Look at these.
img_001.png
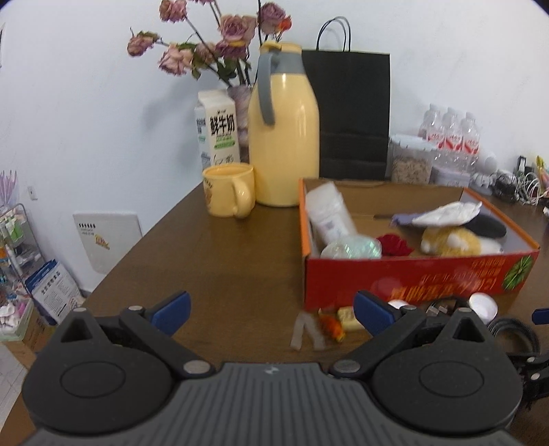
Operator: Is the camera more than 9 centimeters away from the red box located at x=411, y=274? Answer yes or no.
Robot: yes
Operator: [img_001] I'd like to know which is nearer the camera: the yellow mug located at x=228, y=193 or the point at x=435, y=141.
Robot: the yellow mug located at x=228, y=193
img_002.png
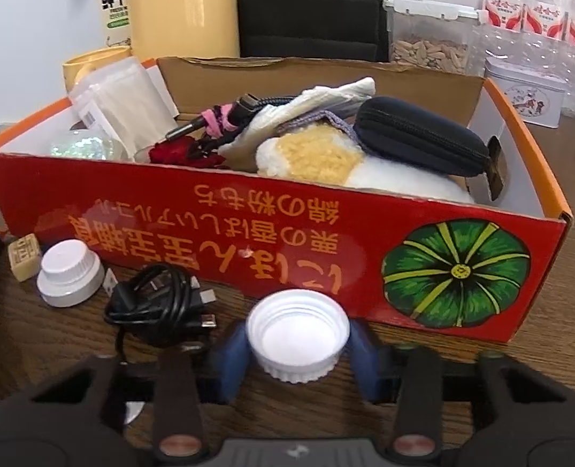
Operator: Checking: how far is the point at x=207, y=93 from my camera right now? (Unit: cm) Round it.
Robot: 38 centimeters
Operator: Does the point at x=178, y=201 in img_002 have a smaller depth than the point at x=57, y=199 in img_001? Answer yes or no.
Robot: yes
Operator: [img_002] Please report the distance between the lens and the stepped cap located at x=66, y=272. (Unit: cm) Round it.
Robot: 19 centimeters
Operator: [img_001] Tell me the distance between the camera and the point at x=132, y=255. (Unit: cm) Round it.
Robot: 36 centimeters
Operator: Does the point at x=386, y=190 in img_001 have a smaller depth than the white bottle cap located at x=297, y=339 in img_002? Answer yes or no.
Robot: no
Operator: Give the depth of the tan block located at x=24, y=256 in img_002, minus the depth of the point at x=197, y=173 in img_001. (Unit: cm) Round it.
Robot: -56 centimeters
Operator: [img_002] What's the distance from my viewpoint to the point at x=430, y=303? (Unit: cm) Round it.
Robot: 16 centimeters
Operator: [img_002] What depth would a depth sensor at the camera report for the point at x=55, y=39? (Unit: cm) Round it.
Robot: 78 centimeters
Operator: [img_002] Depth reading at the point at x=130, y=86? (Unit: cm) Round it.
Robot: 28 centimeters
